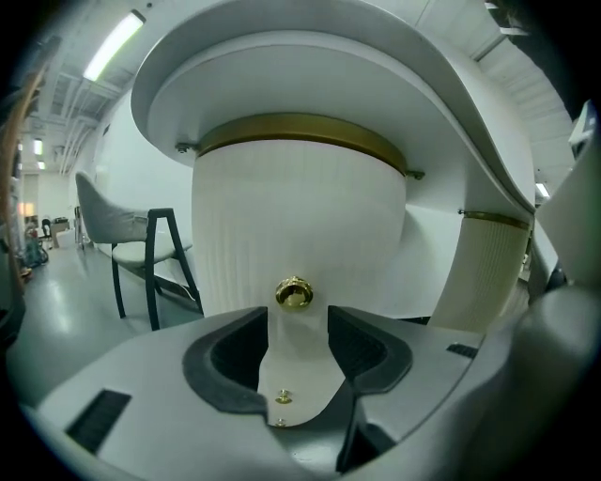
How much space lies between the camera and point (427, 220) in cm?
57.4

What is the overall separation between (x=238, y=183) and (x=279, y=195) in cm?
3.8

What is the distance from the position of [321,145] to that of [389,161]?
7.9 centimetres

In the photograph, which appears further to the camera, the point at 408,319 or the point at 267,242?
the point at 408,319

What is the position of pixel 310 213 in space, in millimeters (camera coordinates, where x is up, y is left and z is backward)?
(19, -8, -109)

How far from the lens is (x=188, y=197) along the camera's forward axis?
0.704 meters

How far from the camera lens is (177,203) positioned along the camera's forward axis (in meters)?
0.720

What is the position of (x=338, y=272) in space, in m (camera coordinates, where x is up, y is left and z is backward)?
(-0.031, -0.034, -0.122)

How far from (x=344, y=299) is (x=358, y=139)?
151 mm

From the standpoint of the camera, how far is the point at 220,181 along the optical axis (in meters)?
0.115

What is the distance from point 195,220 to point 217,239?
4.4 cm

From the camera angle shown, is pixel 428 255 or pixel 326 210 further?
pixel 428 255

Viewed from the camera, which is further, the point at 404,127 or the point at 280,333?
the point at 280,333

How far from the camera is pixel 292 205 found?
4.26 inches

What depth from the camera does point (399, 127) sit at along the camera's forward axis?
0.293 feet

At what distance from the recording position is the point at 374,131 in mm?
106

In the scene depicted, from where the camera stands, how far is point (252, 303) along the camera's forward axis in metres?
0.129

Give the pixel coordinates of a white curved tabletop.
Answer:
(311, 84)
